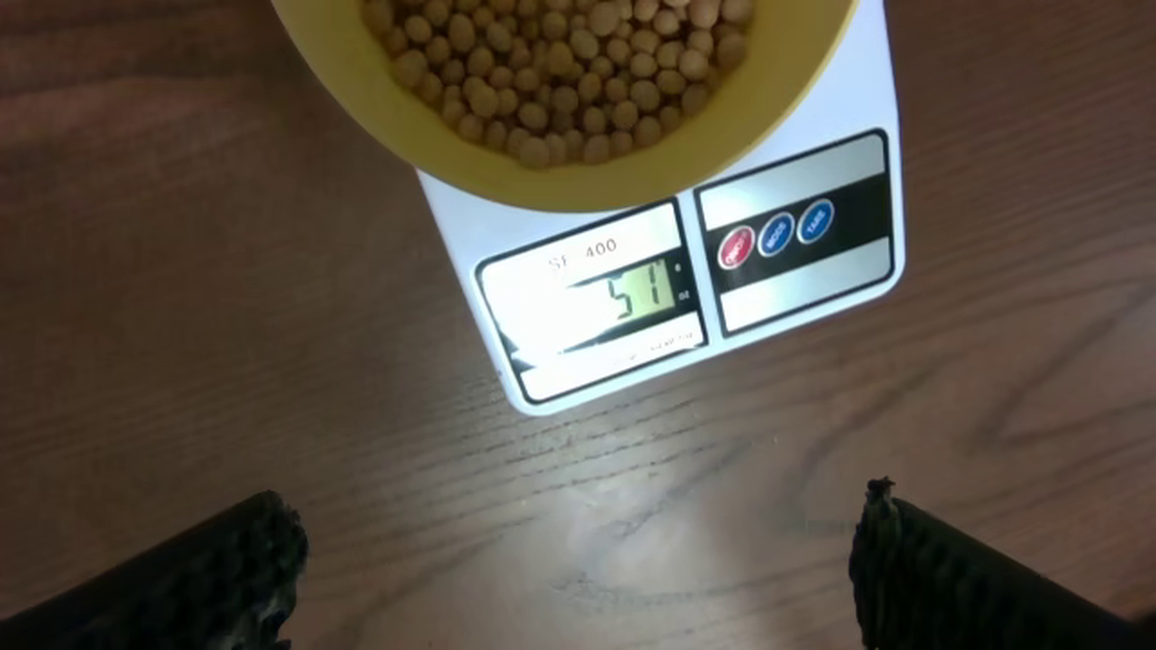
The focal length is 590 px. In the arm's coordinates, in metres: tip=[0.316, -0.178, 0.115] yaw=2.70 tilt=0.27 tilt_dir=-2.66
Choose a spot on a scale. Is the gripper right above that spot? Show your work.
Scale: pixel (616, 297)
Going straight down, the gripper lands at: (526, 352)
Offset right in the image ≈ 0.030 m
Offset up in the image ≈ 0.019 m
Image right, in the arm's axes = (cos(yaw), sin(yaw)) = (cos(2.70), sin(2.70)) = (-0.904, 0.427)
Image up, in the arm's axes = (-sin(yaw), cos(yaw)) = (-0.427, -0.904)
Move = offset right × image right + offset up × image up = 0.030 × (-0.904, 0.427) + 0.019 × (-0.427, -0.904) = (-0.035, -0.004) m
New position = tip + move = (0.316, -0.178) + (-0.035, -0.004) = (0.281, -0.182) m
Length of the move = √((-0.035)² + (-0.004)²) = 0.035 m
Lined up (within 0.02 m)? 0.035 ≥ 0.02, so no
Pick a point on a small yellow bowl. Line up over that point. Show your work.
Small yellow bowl: pixel (797, 27)
Going straight down, the gripper lands at: (526, 352)
Offset right in the image ≈ 0.056 m
Offset up in the image ≈ 0.090 m
Image right, in the arm's axes = (cos(yaw), sin(yaw)) = (cos(2.70), sin(2.70)) = (-0.904, 0.427)
Image up, in the arm's axes = (-sin(yaw), cos(yaw)) = (-0.427, -0.904)
Move = offset right × image right + offset up × image up = 0.056 × (-0.904, 0.427) + 0.090 × (-0.427, -0.904) = (-0.089, -0.057) m
New position = tip + move = (0.316, -0.178) + (-0.089, -0.057) = (0.227, -0.235) m
Length of the move = √((-0.089)² + (-0.057)²) = 0.106 m
Lined up before moving (within 0.02 m)? 0.106 ≥ 0.02, so no
